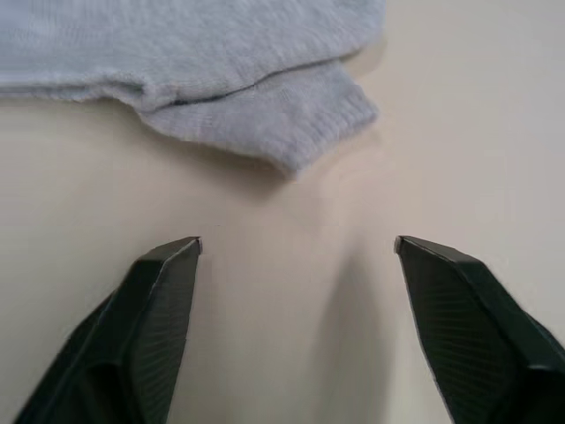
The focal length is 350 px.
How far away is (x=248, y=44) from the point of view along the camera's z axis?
0.465 ft

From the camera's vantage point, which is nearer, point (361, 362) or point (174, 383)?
point (174, 383)

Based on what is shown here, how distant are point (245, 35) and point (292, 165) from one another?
0.07m

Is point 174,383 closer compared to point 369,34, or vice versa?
point 174,383

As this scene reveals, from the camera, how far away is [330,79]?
0.485 feet

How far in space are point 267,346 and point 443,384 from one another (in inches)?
1.85

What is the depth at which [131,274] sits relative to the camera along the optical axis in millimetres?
72

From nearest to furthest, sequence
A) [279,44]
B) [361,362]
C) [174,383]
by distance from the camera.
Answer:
[174,383] < [361,362] < [279,44]

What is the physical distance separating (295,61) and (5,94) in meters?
0.11

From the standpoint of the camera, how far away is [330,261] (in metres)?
0.12

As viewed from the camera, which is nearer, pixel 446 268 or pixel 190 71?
pixel 446 268

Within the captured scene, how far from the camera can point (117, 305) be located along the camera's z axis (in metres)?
0.06

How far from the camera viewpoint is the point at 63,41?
5.18 inches

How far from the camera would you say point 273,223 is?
118 millimetres

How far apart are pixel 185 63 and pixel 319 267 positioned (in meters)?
0.09

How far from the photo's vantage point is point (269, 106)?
0.13 m

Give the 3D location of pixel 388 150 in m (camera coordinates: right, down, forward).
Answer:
(0.043, -0.024, 0.140)

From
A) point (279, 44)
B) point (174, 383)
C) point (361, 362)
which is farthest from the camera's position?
point (279, 44)

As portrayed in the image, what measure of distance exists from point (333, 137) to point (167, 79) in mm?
63

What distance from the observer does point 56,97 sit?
0.12m

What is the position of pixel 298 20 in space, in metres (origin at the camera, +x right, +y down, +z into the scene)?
(0.007, -0.088, 0.160)

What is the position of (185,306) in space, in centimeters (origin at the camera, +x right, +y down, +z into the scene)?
(-2.3, 2.3, 8.2)

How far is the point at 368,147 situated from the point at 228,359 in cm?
9.2
